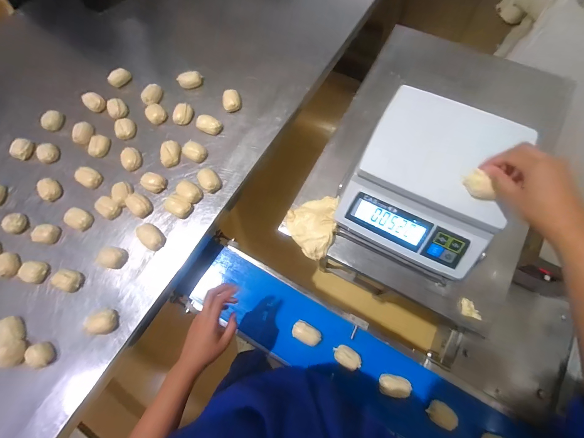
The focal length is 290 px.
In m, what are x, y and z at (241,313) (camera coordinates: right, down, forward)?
(-0.126, 0.235, 0.710)

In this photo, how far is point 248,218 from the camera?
1.492 metres

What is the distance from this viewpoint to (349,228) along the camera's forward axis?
53.4 cm

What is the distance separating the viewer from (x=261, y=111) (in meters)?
0.739

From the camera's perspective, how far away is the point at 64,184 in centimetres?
73.1

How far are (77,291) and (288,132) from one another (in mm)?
1084

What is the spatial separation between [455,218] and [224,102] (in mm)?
614

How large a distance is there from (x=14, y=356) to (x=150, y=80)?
0.740m

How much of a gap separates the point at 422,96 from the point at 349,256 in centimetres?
30.6

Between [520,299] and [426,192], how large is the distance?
56.8cm

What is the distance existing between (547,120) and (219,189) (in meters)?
0.738

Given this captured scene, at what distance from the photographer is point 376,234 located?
519 millimetres

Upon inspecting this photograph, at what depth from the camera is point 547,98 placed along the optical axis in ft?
1.972

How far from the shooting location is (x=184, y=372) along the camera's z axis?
0.471 metres

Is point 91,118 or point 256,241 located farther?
point 256,241

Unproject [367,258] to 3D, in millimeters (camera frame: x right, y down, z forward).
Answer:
(145, 75, 545)

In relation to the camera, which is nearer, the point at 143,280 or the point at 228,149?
the point at 143,280

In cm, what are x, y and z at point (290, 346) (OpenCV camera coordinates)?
(-0.4, 29.4, 65.9)

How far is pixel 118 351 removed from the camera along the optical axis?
59.4 cm

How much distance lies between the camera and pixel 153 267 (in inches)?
25.84

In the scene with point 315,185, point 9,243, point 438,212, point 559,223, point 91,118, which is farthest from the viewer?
point 91,118

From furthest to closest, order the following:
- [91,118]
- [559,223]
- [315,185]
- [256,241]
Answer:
[256,241] → [91,118] → [315,185] → [559,223]

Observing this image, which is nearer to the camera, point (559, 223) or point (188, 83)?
point (559, 223)
